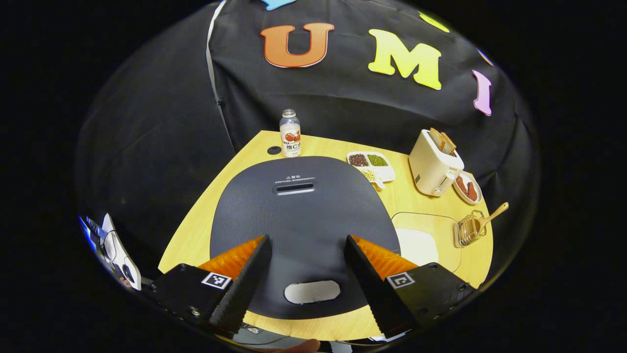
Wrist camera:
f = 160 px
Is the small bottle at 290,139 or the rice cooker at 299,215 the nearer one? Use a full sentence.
Between the small bottle at 290,139 and the rice cooker at 299,215, the one more in the foreground is the rice cooker.
